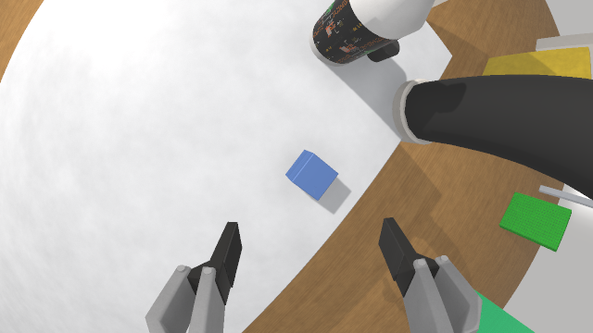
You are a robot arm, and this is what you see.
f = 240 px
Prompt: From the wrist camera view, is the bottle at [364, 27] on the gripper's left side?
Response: no

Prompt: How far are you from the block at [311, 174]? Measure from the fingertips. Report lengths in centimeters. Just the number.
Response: 9.4

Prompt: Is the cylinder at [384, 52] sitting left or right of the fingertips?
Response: right

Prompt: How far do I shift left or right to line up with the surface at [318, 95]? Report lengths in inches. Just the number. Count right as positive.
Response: 0.6

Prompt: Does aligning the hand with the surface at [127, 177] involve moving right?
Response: no

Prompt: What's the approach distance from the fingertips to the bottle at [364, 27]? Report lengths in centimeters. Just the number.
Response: 5.9

